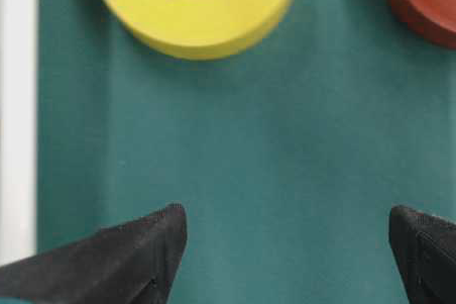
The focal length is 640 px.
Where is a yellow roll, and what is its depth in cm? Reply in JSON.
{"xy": [212, 20], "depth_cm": 22.1}
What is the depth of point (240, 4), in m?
0.222
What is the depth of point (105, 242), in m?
0.132
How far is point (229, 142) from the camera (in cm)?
23.7
